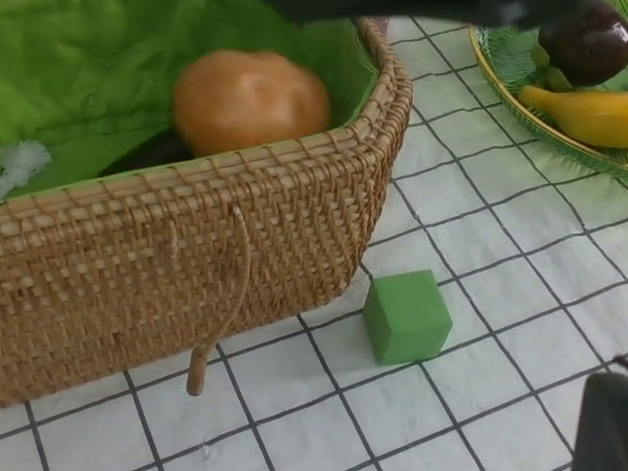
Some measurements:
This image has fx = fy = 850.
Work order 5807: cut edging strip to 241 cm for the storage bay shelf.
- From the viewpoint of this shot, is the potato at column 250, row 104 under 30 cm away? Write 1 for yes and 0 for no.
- 0
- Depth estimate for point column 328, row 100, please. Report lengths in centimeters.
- 45.7 cm
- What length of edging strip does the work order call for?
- The work order calls for 241 cm of edging strip.
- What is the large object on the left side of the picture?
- It is a woven wicker basket with a green lining.
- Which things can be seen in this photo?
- A lined wicker basket holding a round orange-brown item, a green block, a plate with a yellow item and a dark purple one, and a checked cloth are in view, along with dark shapes at the edges.
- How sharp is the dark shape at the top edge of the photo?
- Blurry and out of focus
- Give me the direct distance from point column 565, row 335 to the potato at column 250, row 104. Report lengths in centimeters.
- 22.2 cm
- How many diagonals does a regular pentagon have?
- A regular pentagon has five diagonals.
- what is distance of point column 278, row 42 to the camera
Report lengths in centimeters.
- 47.9 cm
